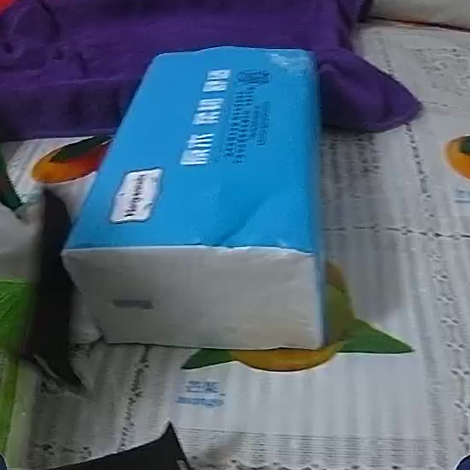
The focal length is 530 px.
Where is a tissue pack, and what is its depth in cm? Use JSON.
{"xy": [192, 242], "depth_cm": 16.9}
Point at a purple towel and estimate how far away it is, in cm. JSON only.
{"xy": [54, 63], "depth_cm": 39.3}
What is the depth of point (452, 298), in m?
0.213
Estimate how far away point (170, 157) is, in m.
0.195
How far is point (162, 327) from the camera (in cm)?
20.2
